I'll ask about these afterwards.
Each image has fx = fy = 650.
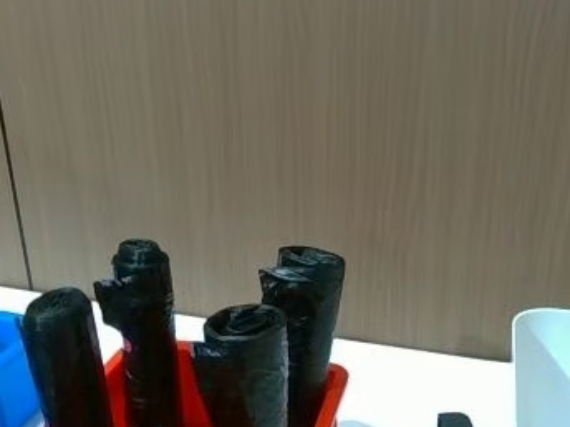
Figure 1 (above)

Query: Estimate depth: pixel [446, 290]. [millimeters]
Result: 600
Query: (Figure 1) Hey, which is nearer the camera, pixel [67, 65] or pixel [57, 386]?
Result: pixel [57, 386]
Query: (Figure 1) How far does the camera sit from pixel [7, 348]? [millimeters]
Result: 501
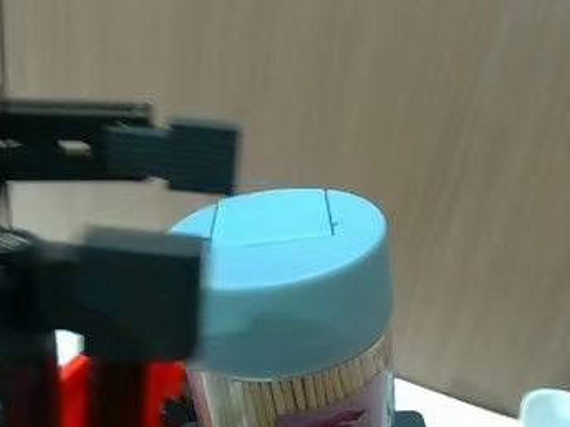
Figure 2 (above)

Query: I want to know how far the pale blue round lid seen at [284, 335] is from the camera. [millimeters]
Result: 109
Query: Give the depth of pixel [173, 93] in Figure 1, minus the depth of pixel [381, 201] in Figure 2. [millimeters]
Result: 85
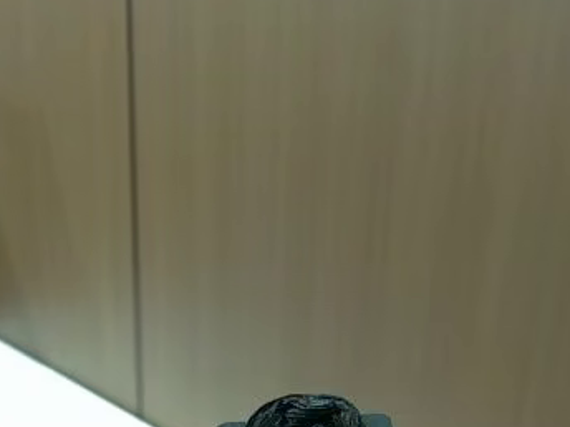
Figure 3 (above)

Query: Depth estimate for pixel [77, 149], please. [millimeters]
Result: 656
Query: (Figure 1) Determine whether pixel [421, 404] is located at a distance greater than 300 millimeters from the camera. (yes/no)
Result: yes
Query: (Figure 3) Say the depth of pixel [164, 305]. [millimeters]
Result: 614
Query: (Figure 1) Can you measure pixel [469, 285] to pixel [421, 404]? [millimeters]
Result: 119
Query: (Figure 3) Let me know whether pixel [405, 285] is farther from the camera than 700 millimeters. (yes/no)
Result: no
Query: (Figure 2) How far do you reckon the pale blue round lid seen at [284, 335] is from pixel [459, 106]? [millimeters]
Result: 412
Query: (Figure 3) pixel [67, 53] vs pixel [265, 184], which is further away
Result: pixel [67, 53]
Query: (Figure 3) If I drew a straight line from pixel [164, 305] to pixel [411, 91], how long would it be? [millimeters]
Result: 319
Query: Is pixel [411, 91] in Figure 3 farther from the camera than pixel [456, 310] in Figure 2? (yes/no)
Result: no
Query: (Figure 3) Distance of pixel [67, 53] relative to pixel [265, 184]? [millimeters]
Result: 269
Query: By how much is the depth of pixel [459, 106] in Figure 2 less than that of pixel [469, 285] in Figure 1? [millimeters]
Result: 105
